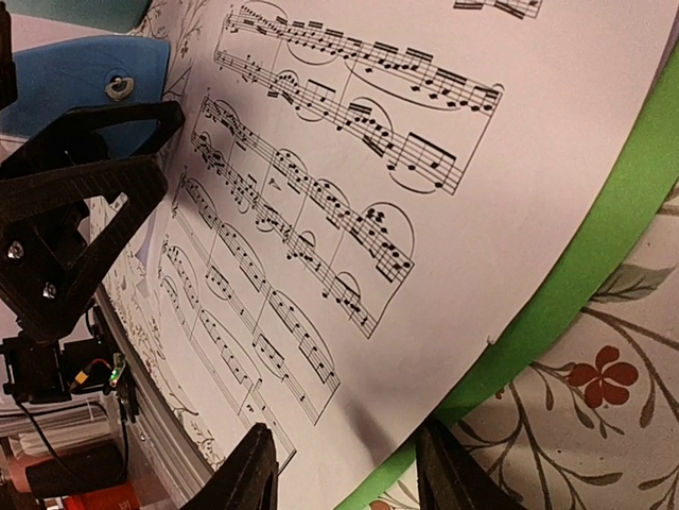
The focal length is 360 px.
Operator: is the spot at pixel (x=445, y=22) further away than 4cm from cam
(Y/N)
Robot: Y
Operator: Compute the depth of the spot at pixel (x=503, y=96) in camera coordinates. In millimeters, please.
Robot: about 73mm
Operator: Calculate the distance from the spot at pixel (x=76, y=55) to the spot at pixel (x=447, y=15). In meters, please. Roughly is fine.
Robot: about 0.22m
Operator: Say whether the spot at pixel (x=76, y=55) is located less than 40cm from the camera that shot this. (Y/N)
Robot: Y
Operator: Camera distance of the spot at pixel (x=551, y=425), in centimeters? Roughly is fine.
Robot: about 7cm
